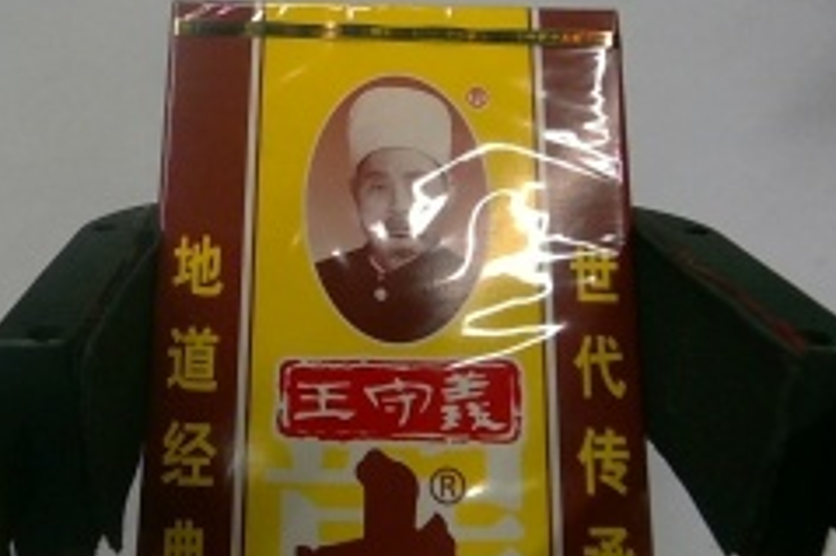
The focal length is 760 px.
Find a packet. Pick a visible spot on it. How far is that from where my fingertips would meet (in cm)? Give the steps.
Where the fingertips would meet: at (380, 267), depth ≈ 11.4 cm
Packet: at (393, 487), depth ≈ 8.0 cm
Forward = object depth - fingertip depth = 8.0 - 11.4 = -3.4 cm
Right of the fingertips ≈ -0.1 cm
Down from the fingertips ≈ 2.1 cm
Distance = √(forward² + right² + down²) = √((-3.4)² + (-0.1)² + 2.1²) = 4.0 cm
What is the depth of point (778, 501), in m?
0.067
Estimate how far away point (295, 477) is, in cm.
8.1
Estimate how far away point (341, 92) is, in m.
0.088
